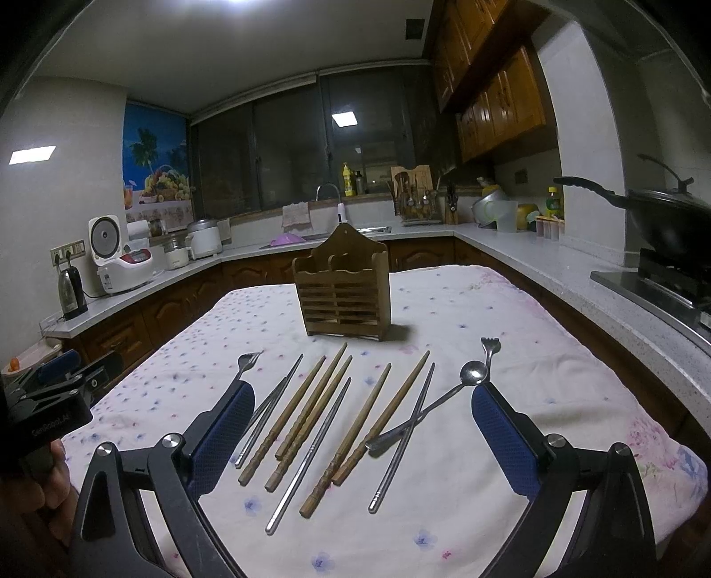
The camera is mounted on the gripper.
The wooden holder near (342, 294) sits 435 mm from the camera.
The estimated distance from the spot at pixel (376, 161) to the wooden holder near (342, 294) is 1880 mm.
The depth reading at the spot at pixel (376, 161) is 1944 mm.
